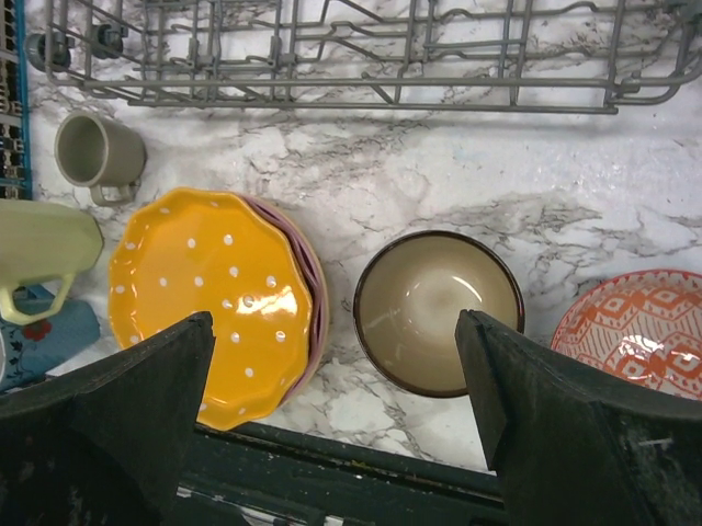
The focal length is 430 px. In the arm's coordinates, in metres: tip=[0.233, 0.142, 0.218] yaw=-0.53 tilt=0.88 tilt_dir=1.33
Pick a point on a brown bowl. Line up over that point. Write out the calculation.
Brown bowl: at (432, 274)
Spot straight below the gripper: (435, 280)
Error right in the image ≈ -0.002 m
Error up in the image ≈ 0.005 m
Image right, in the arm's axes = (cos(yaw), sin(yaw)) = (cos(-0.53), sin(-0.53)) = (0.863, -0.506)
Image up, in the arm's axes = (-sin(yaw), cos(yaw)) = (0.506, 0.863)
Move = error right × image right + error up × image up = -0.002 × (0.863, -0.506) + 0.005 × (0.506, 0.863) = (0.001, 0.005) m
New position = tip + move = (0.233, 0.142) + (0.001, 0.005) = (0.234, 0.147) m
Length of the move = √(0.001² + 0.005²) = 0.005 m
Lined up before moving (within 0.02 m)? 0.005 < 0.02, so yes
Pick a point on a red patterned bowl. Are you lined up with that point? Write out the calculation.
Red patterned bowl: at (634, 328)
Spot straight below the gripper: (435, 280)
Error right in the image ≈ 0.137 m
Error up in the image ≈ -0.032 m
Image right, in the arm's axes = (cos(yaw), sin(yaw)) = (cos(-0.53), sin(-0.53)) = (0.863, -0.506)
Image up, in the arm's axes = (-sin(yaw), cos(yaw)) = (0.506, 0.863)
Move = error right × image right + error up × image up = 0.137 × (0.863, -0.506) + (-0.032) × (0.506, 0.863) = (0.102, -0.097) m
New position = tip + move = (0.233, 0.142) + (0.102, -0.097) = (0.335, 0.045) m
Length of the move = √(0.102² + (-0.097)²) = 0.141 m
Lined up (within 0.02 m)? 0.141 ≥ 0.02, so no
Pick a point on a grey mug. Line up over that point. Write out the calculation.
Grey mug: at (89, 148)
Spot straight below the gripper: (435, 280)
Error right in the image ≈ -0.329 m
Error up in the image ≈ 0.129 m
Image right, in the arm's axes = (cos(yaw), sin(yaw)) = (cos(-0.53), sin(-0.53)) = (0.863, -0.506)
Image up, in the arm's axes = (-sin(yaw), cos(yaw)) = (0.506, 0.863)
Move = error right × image right + error up × image up = -0.329 × (0.863, -0.506) + 0.129 × (0.506, 0.863) = (-0.219, 0.278) m
New position = tip + move = (0.233, 0.142) + (-0.219, 0.278) = (0.014, 0.420) m
Length of the move = √((-0.219)² + 0.278²) = 0.354 m
Lined up before moving (within 0.02 m)? 0.354 ≥ 0.02, so no
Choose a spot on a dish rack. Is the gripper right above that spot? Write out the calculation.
Dish rack: at (480, 55)
Spot straight below the gripper: (435, 280)
Error right in the image ≈ 0.038 m
Error up in the image ≈ 0.166 m
Image right, in the arm's axes = (cos(yaw), sin(yaw)) = (cos(-0.53), sin(-0.53)) = (0.863, -0.506)
Image up, in the arm's axes = (-sin(yaw), cos(yaw)) = (0.506, 0.863)
Move = error right × image right + error up × image up = 0.038 × (0.863, -0.506) + 0.166 × (0.506, 0.863) = (0.117, 0.124) m
New position = tip + move = (0.233, 0.142) + (0.117, 0.124) = (0.350, 0.266) m
Length of the move = √(0.117² + 0.124²) = 0.170 m
Lined up (within 0.02 m)? 0.170 ≥ 0.02, so no
